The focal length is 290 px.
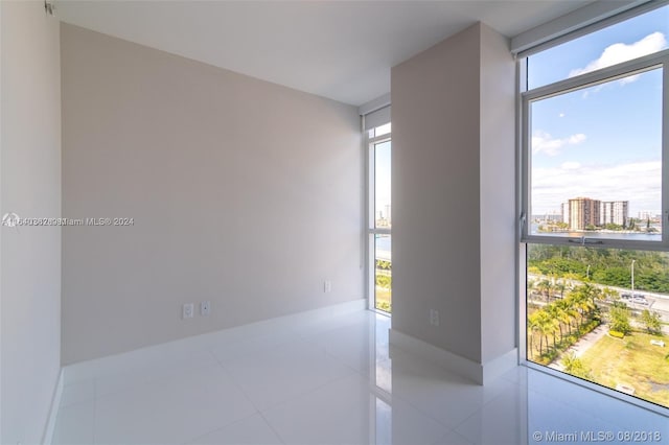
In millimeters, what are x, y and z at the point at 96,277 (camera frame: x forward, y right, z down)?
(2238, -1812, 418)

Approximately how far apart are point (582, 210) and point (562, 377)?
124 cm

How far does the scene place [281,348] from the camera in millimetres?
2740

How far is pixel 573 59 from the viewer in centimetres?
215

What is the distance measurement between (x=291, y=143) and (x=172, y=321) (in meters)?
2.08

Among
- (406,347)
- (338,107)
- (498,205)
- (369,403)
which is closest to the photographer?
(369,403)

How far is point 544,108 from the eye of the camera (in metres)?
2.32

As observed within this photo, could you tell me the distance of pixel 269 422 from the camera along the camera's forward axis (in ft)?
5.67

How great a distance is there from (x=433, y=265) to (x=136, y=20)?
293 cm

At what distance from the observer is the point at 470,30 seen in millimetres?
2199

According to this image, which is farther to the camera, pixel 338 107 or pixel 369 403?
pixel 338 107

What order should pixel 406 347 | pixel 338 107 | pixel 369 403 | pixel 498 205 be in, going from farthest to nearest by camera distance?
pixel 338 107 → pixel 406 347 → pixel 498 205 → pixel 369 403

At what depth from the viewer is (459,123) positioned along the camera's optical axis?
89.8 inches

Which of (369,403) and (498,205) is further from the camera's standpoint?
(498,205)

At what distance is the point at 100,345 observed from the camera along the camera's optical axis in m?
2.25

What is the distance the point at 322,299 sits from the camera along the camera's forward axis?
11.5 ft

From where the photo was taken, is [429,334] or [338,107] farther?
[338,107]

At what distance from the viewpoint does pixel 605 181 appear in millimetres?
2033

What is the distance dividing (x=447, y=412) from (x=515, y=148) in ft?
6.67

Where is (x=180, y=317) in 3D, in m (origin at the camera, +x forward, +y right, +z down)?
(2.59, -1.36, 0.83)

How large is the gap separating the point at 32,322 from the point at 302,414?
1464 mm

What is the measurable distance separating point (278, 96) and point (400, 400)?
299 centimetres

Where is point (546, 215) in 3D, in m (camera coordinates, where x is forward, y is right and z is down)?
(2.31, 1.66, -0.05)
